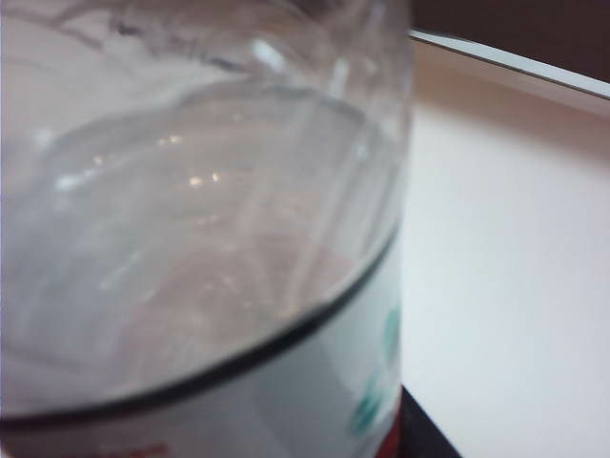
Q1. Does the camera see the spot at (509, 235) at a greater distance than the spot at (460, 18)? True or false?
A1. False

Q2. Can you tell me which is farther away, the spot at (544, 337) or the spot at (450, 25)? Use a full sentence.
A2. Comparing the spot at (450, 25) and the spot at (544, 337), the more distant object is the spot at (450, 25).

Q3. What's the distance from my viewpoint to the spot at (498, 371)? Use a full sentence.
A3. The camera is separated from the spot at (498, 371) by 271 mm.

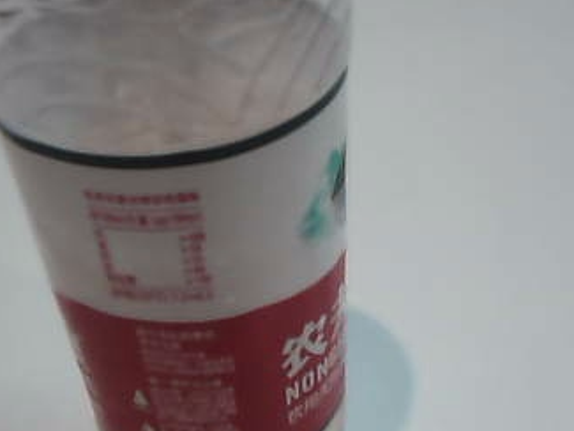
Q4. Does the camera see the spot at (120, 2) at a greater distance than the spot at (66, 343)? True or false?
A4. False

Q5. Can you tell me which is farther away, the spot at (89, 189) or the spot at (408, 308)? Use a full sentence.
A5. Comparing the spot at (408, 308) and the spot at (89, 189), the more distant object is the spot at (408, 308).

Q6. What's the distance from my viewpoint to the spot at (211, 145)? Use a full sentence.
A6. The camera is separated from the spot at (211, 145) by 129 mm.

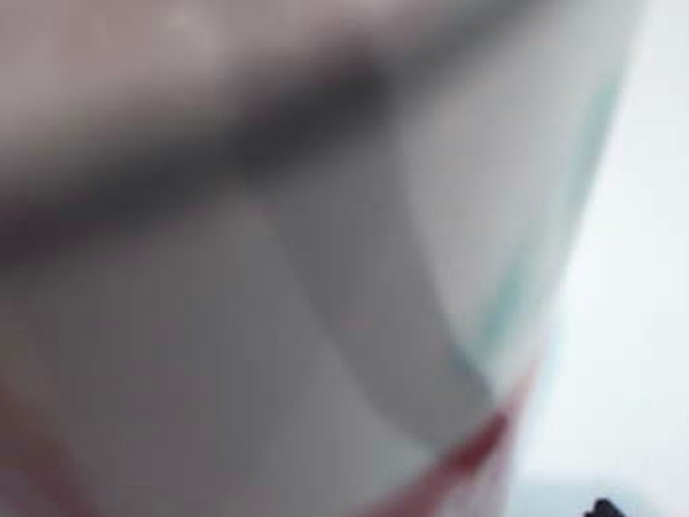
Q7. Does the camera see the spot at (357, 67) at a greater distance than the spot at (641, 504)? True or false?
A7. True

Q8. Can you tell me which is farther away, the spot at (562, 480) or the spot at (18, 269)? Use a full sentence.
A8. Comparing the spot at (18, 269) and the spot at (562, 480), the more distant object is the spot at (18, 269).

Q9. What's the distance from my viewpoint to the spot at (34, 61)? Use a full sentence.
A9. The camera is separated from the spot at (34, 61) by 207 mm.

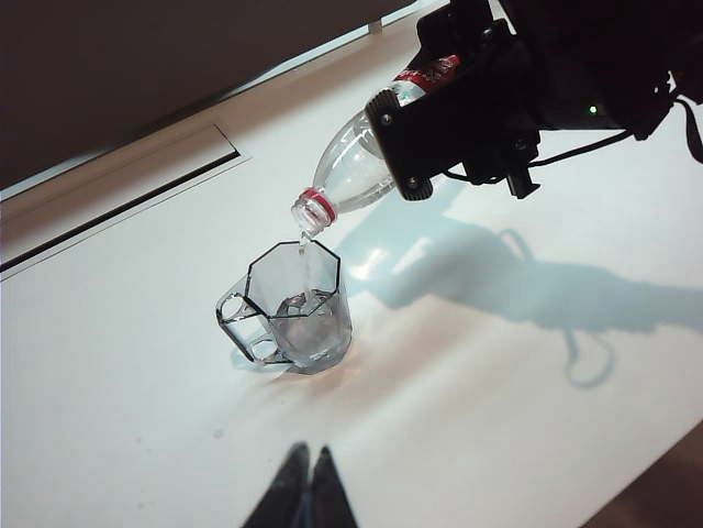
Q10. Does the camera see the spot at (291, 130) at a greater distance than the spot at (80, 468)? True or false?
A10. True

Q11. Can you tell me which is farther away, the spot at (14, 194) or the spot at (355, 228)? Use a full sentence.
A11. Comparing the spot at (355, 228) and the spot at (14, 194), the more distant object is the spot at (14, 194).

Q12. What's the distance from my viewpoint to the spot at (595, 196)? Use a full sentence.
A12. The camera is separated from the spot at (595, 196) by 546 mm.

